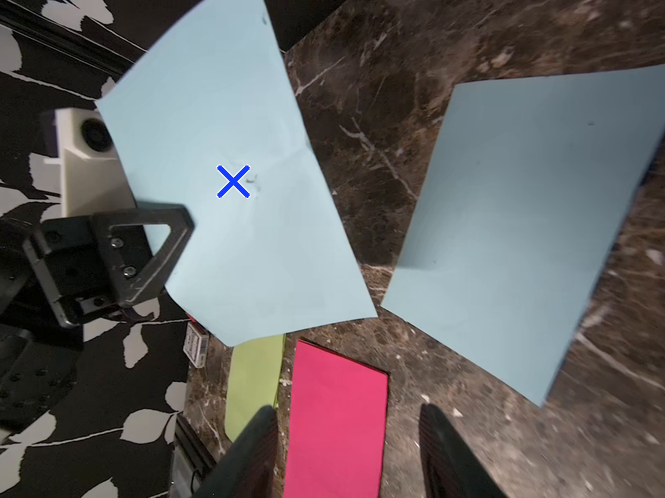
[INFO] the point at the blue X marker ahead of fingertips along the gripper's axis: 9.3 centimeters.
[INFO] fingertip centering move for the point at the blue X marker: 6.2 centimeters to the left / 5.3 centimeters up.
